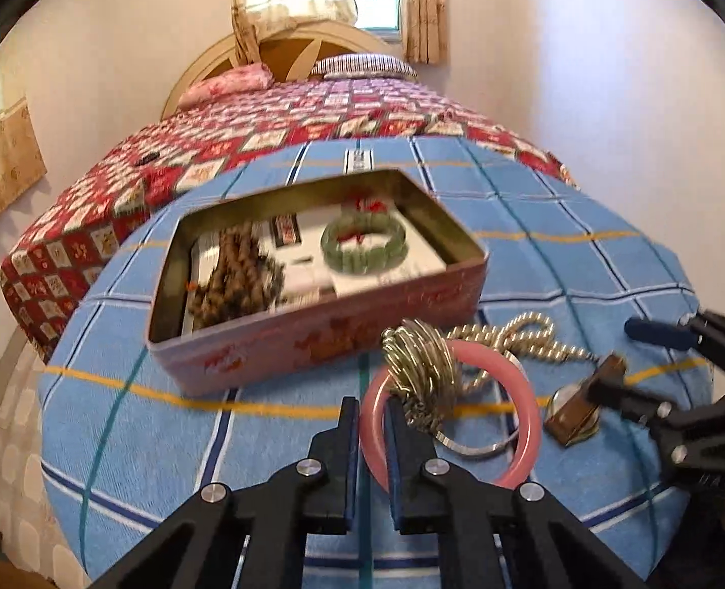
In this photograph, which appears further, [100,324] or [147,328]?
[100,324]

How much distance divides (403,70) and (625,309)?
78.61 inches

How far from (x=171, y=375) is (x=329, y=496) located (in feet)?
0.401

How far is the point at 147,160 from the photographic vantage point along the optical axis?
63.0 centimetres

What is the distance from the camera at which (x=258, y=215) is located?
25.9 cm

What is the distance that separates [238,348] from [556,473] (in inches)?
6.83

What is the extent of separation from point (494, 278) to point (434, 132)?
405 mm

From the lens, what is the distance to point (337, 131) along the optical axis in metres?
0.498

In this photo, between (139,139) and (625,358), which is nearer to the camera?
(625,358)

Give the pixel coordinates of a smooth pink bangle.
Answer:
[522, 402]

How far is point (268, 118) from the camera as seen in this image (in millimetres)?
728

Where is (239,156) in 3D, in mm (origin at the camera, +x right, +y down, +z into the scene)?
(-214, -246, 481)

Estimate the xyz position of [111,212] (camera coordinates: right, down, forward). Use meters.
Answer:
(-0.491, -0.176, 0.449)

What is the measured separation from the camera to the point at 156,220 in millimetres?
298

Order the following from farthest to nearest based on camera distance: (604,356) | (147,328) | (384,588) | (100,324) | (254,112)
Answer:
(254,112) → (100,324) → (604,356) → (147,328) → (384,588)

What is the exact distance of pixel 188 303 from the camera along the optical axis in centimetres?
21.0

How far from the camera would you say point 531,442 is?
105mm

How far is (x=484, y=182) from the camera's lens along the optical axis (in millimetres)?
331
